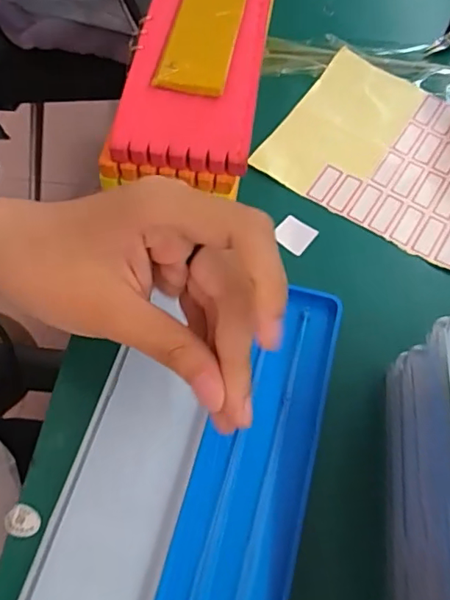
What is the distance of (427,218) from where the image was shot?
335 millimetres

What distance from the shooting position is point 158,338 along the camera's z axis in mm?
218

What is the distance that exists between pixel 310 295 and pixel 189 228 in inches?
4.81

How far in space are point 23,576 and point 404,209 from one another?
28.4 cm

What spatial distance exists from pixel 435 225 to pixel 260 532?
0.21 meters

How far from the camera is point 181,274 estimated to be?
23.1cm

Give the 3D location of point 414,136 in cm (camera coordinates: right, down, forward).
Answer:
(13.3, -11.5, 36.3)

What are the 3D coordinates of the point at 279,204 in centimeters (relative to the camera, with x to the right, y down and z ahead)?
(3.6, -6.2, 33.9)

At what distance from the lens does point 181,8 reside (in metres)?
0.35

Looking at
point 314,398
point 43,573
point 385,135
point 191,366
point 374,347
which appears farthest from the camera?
point 385,135

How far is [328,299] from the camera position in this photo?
29.8 cm

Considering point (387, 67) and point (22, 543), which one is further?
point (387, 67)

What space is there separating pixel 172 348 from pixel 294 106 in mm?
235

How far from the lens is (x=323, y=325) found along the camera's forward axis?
29.8 centimetres

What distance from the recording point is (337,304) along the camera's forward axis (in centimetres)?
29.8

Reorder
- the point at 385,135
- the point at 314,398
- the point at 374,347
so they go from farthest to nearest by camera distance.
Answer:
the point at 385,135
the point at 374,347
the point at 314,398

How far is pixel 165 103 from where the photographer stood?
31.5 cm

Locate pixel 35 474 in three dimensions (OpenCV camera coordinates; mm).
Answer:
(-90, 82, 269)

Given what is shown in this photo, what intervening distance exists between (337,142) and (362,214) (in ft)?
0.20

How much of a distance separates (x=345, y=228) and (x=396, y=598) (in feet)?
0.64

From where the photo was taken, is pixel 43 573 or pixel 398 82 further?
pixel 398 82

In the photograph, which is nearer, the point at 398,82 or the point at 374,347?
the point at 374,347

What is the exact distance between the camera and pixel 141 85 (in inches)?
12.50
